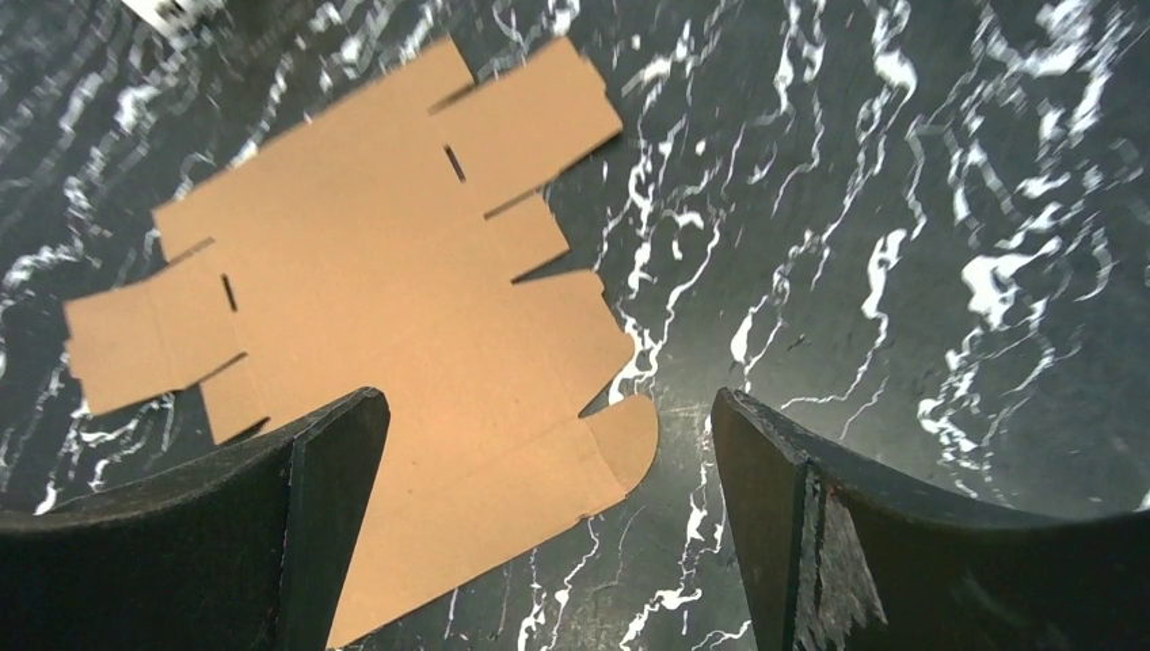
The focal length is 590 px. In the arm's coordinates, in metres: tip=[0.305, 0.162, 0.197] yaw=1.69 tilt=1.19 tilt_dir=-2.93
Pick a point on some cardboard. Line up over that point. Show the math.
Cardboard: pixel (349, 250)
Going straight down, the gripper lands at: (629, 463)
Offset right in the image ≈ -0.178 m
Offset up in the image ≈ 0.140 m
Image right, in the arm's axes = (cos(yaw), sin(yaw)) = (cos(1.69), sin(1.69)) = (-0.119, 0.993)
Image up, in the arm's axes = (-sin(yaw), cos(yaw)) = (-0.993, -0.119)
Move = offset right × image right + offset up × image up = -0.178 × (-0.119, 0.993) + 0.140 × (-0.993, -0.119) = (-0.118, -0.193) m
Target = tip + move = (0.305, 0.162) + (-0.118, -0.193) = (0.187, -0.031) m
Distance to move = √((-0.118)² + (-0.193)²) = 0.226 m
Lined up before moving (within 0.02 m)? 0.226 ≥ 0.02, so no
